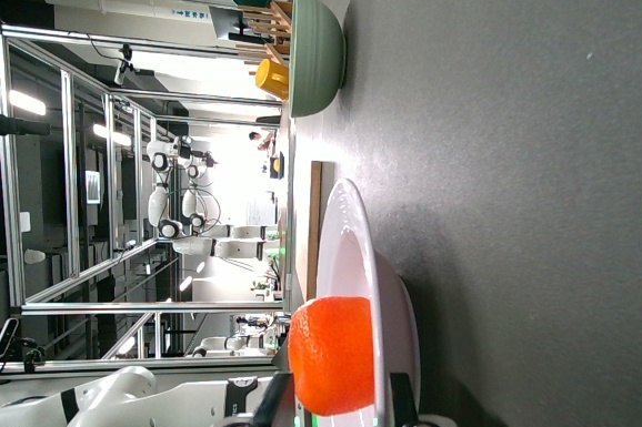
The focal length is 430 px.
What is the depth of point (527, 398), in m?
0.130
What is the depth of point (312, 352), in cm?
20.7
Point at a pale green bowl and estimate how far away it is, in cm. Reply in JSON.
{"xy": [317, 59], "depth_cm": 43.6}
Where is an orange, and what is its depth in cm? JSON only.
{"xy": [331, 326], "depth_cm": 21.0}
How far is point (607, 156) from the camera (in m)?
0.100
